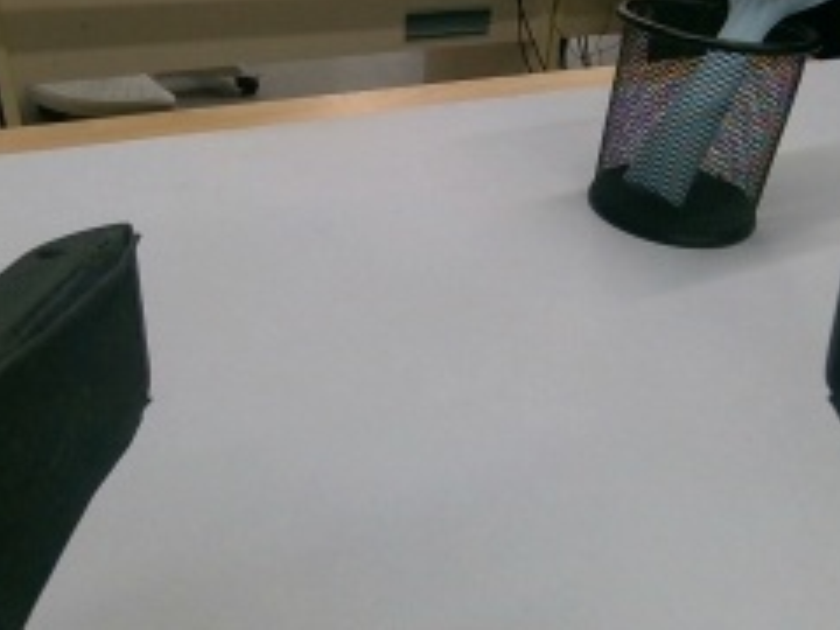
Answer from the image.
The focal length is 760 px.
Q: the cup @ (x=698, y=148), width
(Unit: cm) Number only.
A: 7.4
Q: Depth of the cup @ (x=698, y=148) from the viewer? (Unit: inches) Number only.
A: 13.3
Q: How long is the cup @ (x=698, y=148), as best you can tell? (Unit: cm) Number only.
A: 12.1
